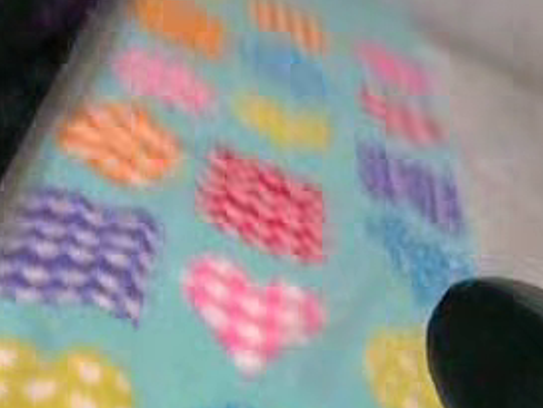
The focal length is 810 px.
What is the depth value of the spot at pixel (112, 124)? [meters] 0.799
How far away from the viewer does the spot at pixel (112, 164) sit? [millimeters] 747
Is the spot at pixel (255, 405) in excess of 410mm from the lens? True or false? true
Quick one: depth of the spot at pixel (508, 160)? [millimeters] 1237
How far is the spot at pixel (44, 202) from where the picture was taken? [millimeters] 658
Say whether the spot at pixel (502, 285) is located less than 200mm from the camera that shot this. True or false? true
